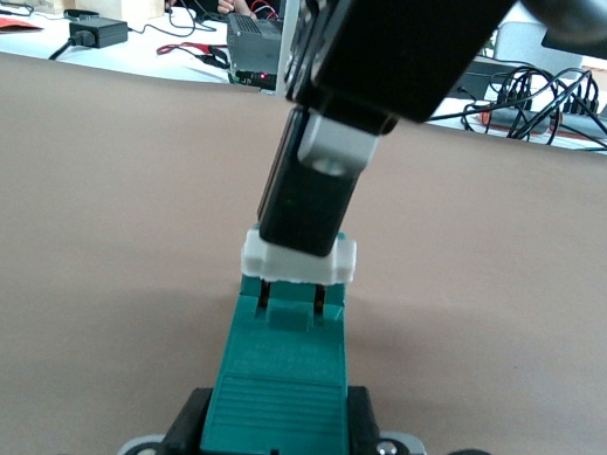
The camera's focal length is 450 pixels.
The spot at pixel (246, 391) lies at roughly 137 mm from the camera.
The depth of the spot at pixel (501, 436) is 173 mm.
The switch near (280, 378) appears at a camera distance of 142 mm.
